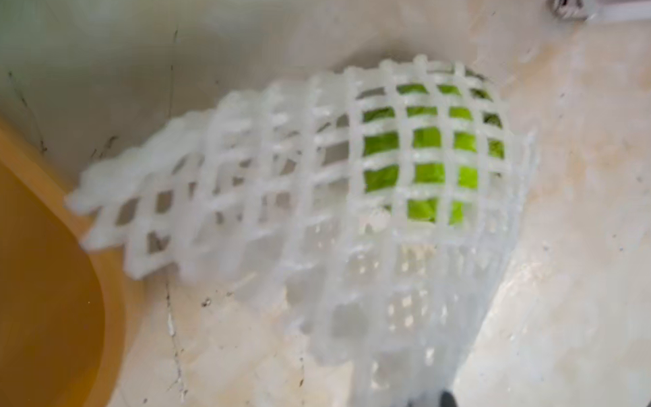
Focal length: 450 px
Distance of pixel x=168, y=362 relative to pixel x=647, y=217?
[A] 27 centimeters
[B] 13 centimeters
[A]
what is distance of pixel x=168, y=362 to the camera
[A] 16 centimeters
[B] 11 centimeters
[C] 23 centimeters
[C]
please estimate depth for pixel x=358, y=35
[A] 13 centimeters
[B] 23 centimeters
[B]
